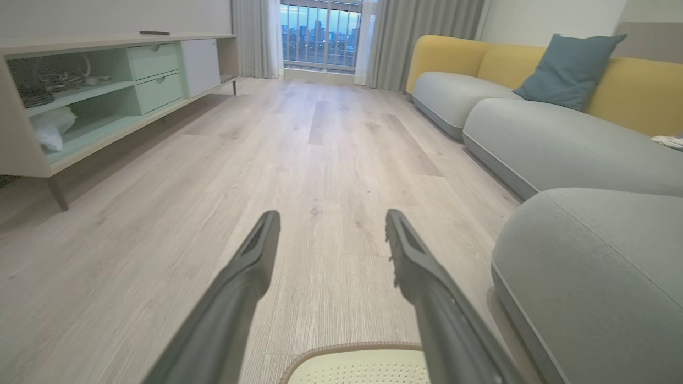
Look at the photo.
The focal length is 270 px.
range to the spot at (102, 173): 1.09m
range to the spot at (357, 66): 3.58m
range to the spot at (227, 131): 1.63m
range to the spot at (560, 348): 0.46m
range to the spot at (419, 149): 1.70m
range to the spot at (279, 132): 1.70m
